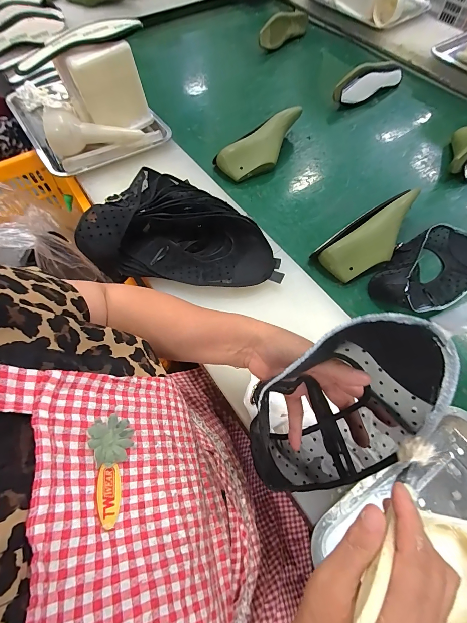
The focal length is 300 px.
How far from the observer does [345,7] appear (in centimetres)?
107.0

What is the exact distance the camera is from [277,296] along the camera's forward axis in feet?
1.749

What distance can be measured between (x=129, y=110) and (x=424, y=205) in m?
0.770

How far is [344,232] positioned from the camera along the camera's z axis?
23.51 inches

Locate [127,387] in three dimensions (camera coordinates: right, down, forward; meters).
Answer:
(-0.095, 0.067, 0.267)

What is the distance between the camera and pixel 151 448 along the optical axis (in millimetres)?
253

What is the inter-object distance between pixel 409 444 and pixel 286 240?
1.552ft

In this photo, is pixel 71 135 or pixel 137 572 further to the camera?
pixel 71 135

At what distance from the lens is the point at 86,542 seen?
0.191 m

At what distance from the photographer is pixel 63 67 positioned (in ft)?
2.049

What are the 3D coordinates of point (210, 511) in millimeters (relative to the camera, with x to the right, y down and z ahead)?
(-22, 190, 285)

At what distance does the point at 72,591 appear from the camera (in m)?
0.174

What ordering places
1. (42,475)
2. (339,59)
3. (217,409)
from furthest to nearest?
1. (339,59)
2. (217,409)
3. (42,475)

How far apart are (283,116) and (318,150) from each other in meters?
0.137

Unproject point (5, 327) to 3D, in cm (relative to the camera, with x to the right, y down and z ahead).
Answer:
(-16.0, 1.1, 21.0)

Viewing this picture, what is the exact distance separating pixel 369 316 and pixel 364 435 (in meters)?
0.168

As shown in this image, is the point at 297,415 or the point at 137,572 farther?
the point at 297,415

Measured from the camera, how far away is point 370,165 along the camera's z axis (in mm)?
786

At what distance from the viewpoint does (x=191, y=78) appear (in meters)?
1.248

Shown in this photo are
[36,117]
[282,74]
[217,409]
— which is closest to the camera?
[217,409]

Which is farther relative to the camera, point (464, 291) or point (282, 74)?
point (282, 74)

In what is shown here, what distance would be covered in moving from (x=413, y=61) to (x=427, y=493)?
4.169ft

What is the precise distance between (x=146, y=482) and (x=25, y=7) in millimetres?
1521
